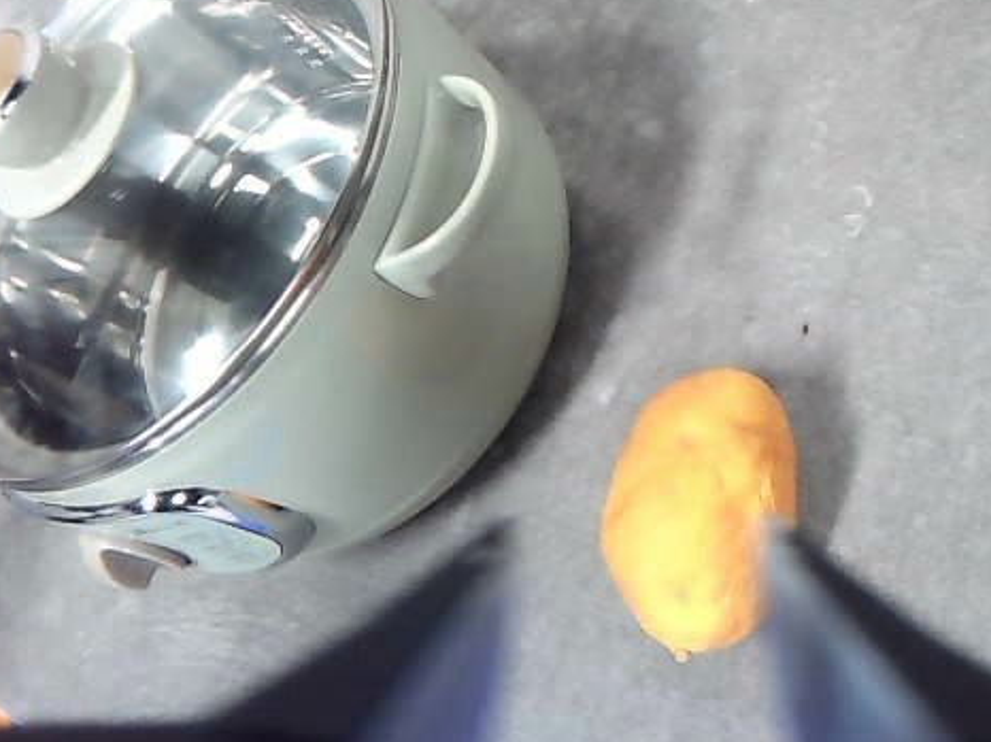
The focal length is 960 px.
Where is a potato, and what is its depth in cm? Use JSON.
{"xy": [698, 511], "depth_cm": 29.3}
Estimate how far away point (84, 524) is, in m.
0.33
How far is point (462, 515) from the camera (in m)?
0.41
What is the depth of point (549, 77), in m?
0.47
